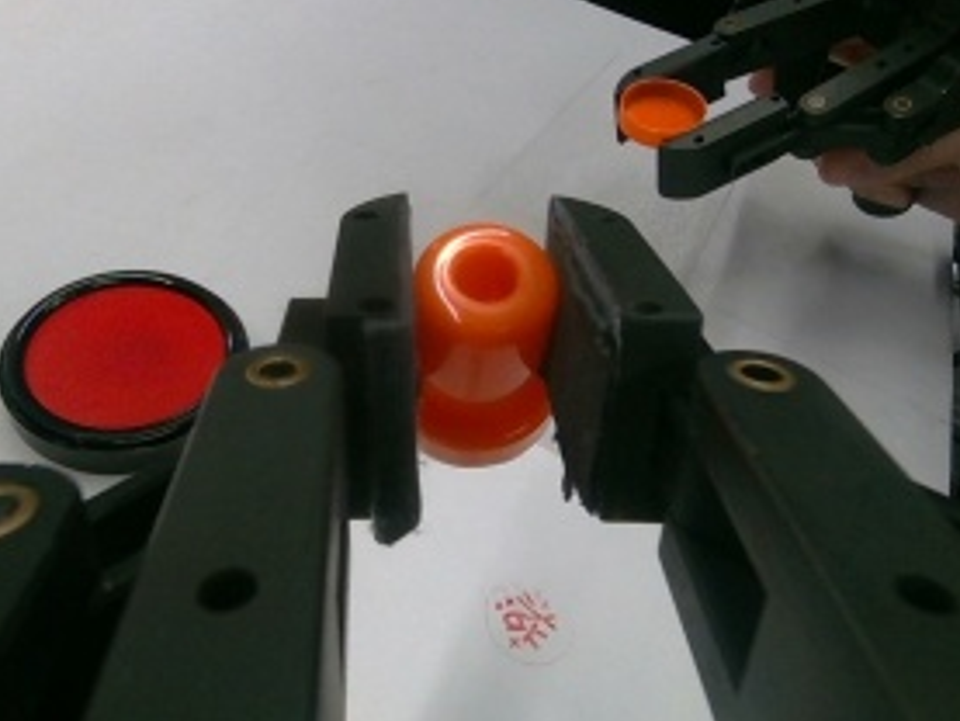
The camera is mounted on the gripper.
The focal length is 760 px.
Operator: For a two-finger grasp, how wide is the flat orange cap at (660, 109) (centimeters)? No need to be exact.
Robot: about 3 centimeters
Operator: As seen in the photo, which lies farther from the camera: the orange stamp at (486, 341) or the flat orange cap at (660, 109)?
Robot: the flat orange cap
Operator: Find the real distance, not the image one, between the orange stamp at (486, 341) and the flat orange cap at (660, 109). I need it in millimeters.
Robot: about 175 millimeters
